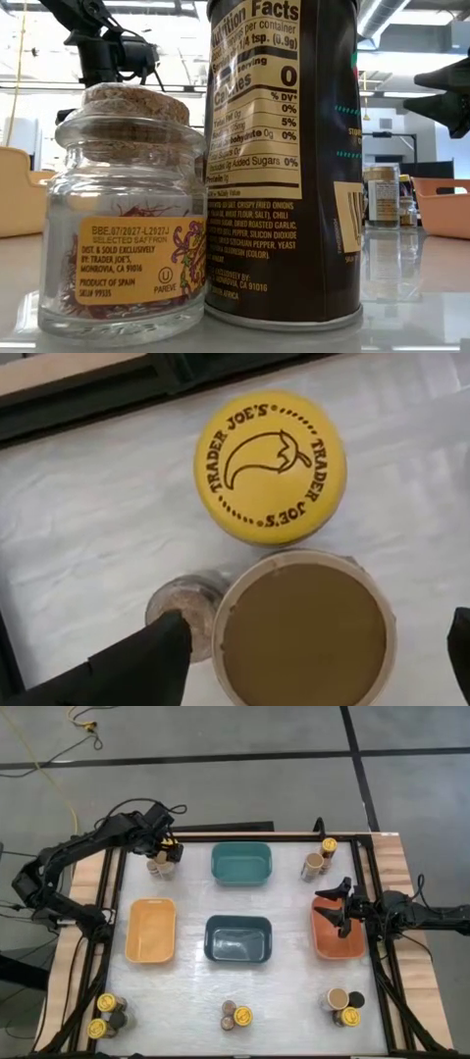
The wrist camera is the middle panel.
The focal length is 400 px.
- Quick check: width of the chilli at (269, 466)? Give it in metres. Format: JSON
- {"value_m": 0.048}
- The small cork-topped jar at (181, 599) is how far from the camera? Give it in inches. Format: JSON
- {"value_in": 7.0}
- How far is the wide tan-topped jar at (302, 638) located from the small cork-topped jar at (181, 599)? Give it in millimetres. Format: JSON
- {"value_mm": 73}
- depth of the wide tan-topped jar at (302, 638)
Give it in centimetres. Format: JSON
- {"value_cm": 12.7}
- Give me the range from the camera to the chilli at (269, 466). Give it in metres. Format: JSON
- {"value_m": 0.123}
